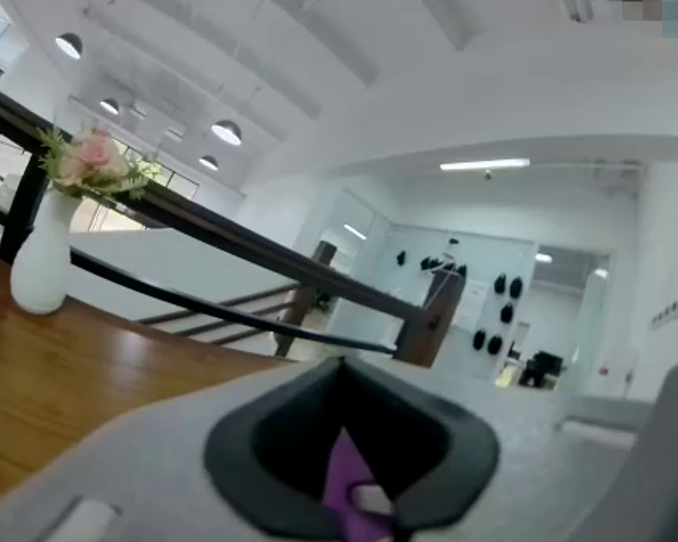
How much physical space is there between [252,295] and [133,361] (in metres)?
1.918

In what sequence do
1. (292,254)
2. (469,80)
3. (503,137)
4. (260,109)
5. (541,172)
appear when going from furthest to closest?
(260,109), (541,172), (469,80), (503,137), (292,254)

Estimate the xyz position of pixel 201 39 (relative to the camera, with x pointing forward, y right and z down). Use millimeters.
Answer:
(2755, -2459, -4064)

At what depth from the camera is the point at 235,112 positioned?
463.0 cm

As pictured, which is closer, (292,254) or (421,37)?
(292,254)

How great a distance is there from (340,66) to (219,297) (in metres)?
3.805

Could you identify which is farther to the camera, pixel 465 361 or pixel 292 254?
pixel 465 361

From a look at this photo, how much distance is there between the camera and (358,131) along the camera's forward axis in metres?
2.837

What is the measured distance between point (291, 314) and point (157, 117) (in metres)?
6.199

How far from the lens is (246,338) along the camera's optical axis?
218.3 cm

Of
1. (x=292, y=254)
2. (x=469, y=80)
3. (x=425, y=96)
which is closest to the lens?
(x=292, y=254)

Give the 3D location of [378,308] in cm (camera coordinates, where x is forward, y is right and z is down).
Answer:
(109.6, 18.2, 17.3)

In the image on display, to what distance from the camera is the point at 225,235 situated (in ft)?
1.945

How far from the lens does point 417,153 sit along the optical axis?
78.06 inches

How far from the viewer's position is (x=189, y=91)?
13.461 feet

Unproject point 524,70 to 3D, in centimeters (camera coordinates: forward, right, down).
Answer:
(129.9, 156.6, -160.2)

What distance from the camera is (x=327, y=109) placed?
4.073 meters

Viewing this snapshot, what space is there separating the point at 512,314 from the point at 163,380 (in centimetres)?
379.8

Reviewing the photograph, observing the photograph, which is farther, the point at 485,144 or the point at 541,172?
the point at 541,172

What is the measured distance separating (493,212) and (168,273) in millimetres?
4385

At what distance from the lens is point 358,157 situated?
2608 mm

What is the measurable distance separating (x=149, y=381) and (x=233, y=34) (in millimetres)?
4940

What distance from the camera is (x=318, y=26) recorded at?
7.989ft
